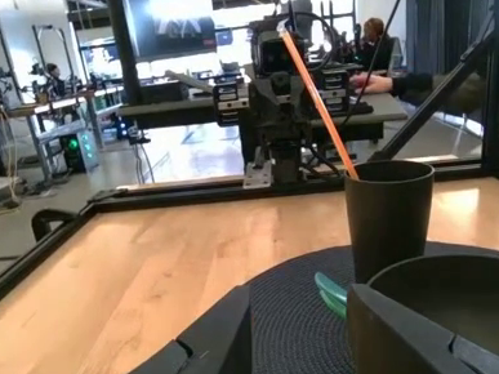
**Forward gap along the approach axis between gripper tips and the cup located at (x=390, y=195)?
(1) 0.399 m
(2) 0.230 m
(3) 0.691 m**
(2)

**Is the cup located at (x=390, y=195) leftward or rightward of the gripper?
(1) left
(2) right**
(2)

